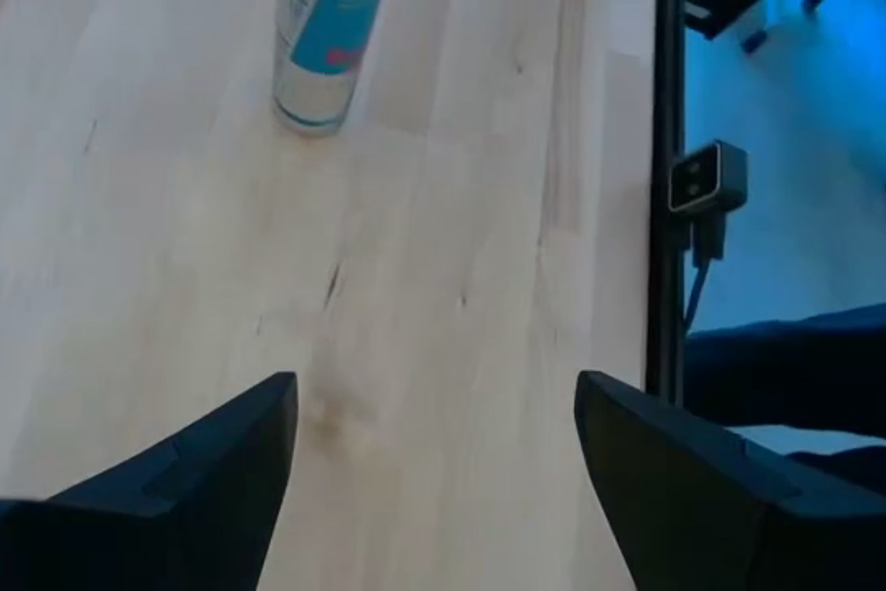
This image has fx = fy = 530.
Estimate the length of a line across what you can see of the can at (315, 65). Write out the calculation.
Real span ≈ 5.0 cm
Endpoints: (274, 64), (357, 68)
Span in the image = sqrt((357 - 274)^2 + (68 - 64)^2) = 83 px
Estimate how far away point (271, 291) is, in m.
0.326
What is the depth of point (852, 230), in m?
1.686
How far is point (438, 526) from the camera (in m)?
0.316
